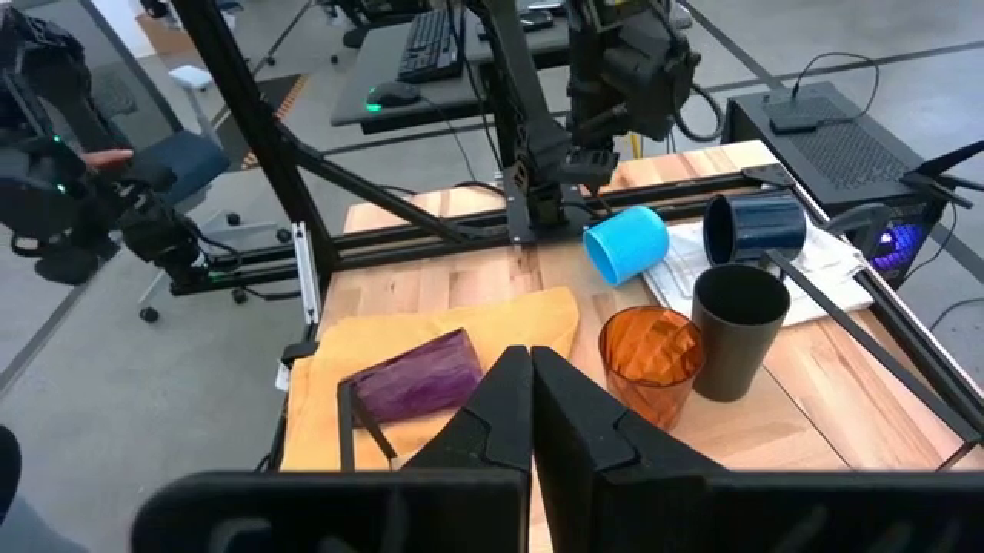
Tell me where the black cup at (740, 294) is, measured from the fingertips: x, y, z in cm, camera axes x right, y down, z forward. (22.8, -0.4, 35.9)
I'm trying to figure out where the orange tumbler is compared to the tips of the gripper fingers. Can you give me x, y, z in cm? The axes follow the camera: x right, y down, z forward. (14.2, 4.4, 35.7)
